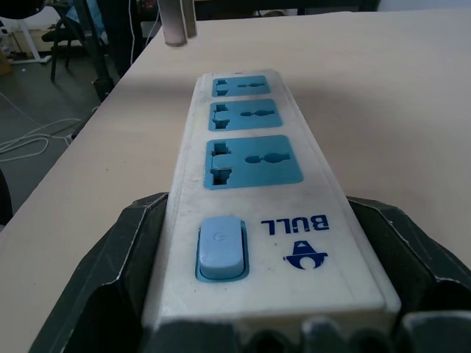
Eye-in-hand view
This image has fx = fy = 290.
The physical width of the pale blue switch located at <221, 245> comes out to 1.1 centimetres.
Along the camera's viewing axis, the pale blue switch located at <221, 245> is 7.1 centimetres out.
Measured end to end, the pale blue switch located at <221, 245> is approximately 1.6 centimetres.
